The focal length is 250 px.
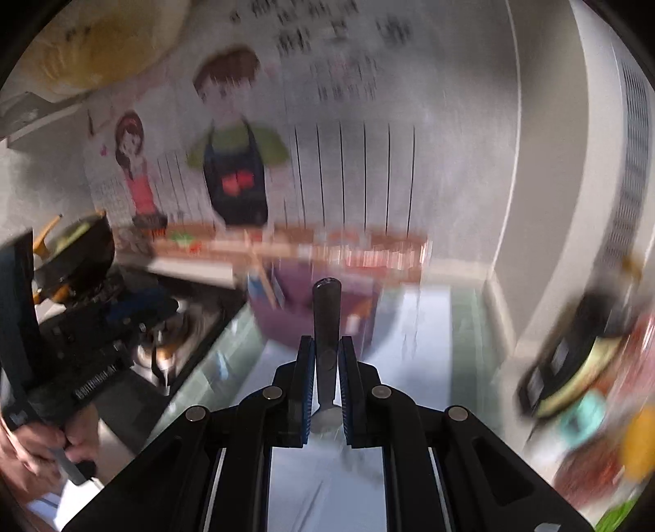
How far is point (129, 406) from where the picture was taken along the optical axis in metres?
0.286

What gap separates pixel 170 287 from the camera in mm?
555

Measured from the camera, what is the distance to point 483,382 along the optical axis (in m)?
0.294

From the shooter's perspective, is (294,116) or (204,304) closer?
(294,116)

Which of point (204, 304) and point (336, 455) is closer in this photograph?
point (336, 455)

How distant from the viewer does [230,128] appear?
0.414 meters

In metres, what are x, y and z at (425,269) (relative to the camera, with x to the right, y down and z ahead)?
(0.194, -0.017, 0.471)

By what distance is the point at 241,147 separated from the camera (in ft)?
1.427

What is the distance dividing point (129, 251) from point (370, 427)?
105.7 centimetres

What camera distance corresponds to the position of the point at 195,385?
0.325 m

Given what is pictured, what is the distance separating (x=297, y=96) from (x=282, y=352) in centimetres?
43.7

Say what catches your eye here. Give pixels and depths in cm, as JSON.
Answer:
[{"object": "purple holder", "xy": [286, 315], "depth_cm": 34.2}, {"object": "dark utensil handle", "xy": [326, 310], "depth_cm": 11.3}]

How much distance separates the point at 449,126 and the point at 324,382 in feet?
1.324

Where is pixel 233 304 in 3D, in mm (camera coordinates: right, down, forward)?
(-190, 53, 487)

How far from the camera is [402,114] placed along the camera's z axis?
12.87 inches

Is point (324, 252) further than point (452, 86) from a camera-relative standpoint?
Yes

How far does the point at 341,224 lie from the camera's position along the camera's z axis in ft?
1.580

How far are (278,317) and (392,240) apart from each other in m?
0.261
